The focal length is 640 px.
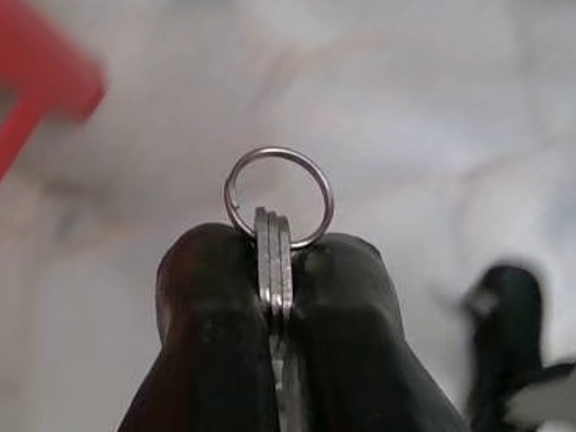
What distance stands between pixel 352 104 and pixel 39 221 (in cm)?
33.1

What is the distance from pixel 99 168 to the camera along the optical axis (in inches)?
24.21

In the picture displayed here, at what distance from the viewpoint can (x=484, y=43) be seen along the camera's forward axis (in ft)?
2.167

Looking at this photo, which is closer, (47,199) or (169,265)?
(169,265)

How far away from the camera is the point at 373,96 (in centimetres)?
64.6

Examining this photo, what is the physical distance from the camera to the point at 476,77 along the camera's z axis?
658mm

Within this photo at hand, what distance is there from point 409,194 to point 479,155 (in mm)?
81

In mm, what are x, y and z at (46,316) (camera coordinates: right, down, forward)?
(-240, 100, 607)

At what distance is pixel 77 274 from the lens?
611 mm

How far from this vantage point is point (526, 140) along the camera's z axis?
2.170 feet

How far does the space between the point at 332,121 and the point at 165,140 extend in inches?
6.57

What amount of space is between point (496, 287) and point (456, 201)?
93 millimetres

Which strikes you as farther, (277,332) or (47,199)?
(47,199)

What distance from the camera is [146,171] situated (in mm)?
620

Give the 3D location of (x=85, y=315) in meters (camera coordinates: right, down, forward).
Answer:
(-0.201, 0.099, 0.611)

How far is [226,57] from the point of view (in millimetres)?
632

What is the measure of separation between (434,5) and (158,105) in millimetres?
291

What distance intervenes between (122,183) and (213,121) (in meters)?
0.109

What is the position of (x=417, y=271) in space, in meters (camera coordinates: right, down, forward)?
(0.127, 0.056, 0.649)

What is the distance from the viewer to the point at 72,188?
2.006 ft
